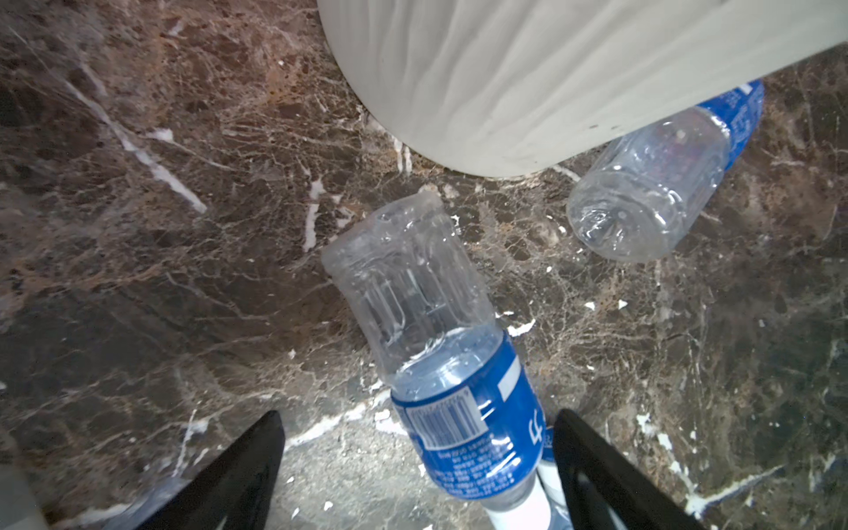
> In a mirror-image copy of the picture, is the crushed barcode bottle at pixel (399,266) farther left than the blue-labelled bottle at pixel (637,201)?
no
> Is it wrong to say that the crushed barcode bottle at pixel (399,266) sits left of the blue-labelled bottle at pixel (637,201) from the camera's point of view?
no
